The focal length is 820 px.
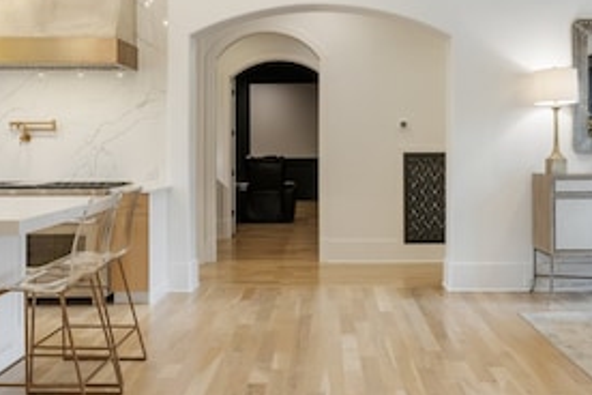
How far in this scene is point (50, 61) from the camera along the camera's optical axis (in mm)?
5772

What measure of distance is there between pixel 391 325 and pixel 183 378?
5.30 ft

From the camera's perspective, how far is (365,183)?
311 inches

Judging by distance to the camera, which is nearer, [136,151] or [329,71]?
[136,151]

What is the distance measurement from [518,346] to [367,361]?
916 mm

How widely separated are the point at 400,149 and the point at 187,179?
240 centimetres

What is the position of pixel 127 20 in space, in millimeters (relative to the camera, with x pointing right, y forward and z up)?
(-1255, 6121, 1329)

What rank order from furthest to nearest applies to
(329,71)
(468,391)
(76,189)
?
(329,71)
(76,189)
(468,391)

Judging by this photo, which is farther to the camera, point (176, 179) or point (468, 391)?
point (176, 179)

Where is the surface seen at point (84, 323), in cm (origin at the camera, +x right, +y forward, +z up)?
(-134, 531, -79)

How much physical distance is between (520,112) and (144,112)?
2919 mm

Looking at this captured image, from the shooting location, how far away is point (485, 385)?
3.83 m

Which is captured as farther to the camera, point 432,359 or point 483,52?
point 483,52

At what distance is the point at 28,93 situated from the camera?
6.39m

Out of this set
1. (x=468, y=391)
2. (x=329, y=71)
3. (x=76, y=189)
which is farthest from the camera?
(x=329, y=71)

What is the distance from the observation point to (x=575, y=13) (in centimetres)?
622

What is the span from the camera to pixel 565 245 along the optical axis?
593cm

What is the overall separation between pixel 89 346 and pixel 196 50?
281cm

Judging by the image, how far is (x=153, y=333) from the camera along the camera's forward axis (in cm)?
500

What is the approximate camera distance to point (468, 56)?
6.25 meters

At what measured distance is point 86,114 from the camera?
6392 millimetres

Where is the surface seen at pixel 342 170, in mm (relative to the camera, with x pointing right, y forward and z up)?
(452, 7888, 265)

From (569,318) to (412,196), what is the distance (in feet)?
9.14
